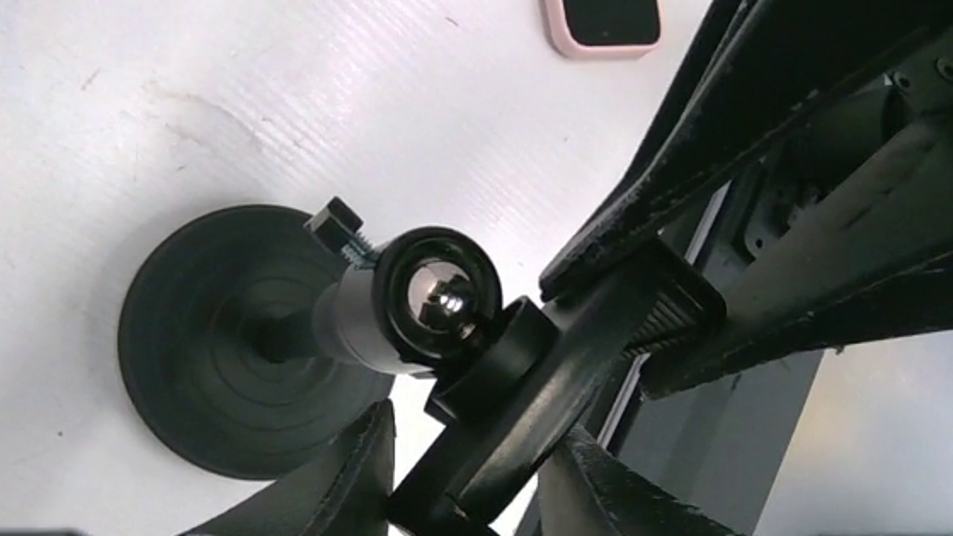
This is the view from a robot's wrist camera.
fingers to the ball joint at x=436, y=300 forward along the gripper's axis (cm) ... 0.6
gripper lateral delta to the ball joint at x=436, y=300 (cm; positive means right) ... -0.5
